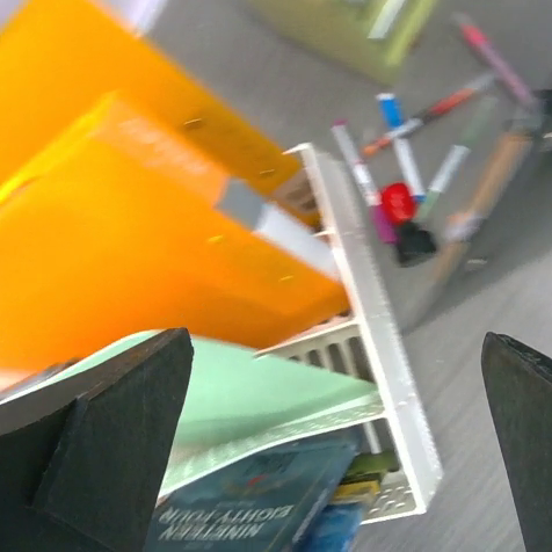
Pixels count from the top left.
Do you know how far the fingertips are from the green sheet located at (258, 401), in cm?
Close to 26.3 cm.
